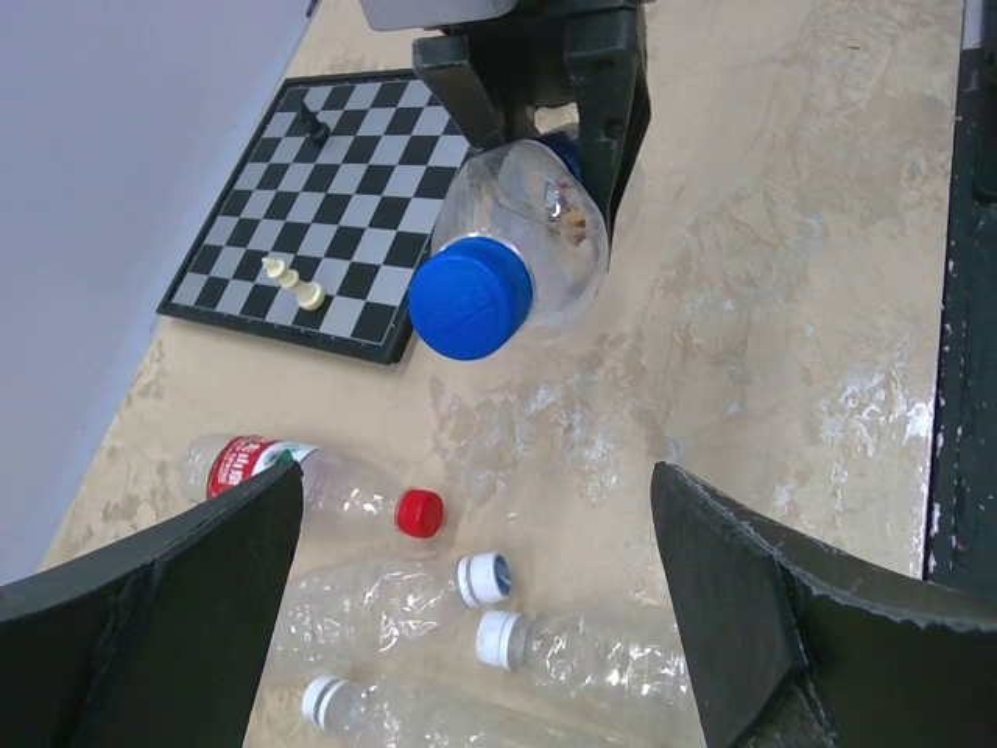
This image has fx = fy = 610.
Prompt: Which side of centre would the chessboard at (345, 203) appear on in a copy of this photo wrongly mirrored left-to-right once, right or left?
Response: right

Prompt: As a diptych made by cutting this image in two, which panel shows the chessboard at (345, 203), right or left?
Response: left

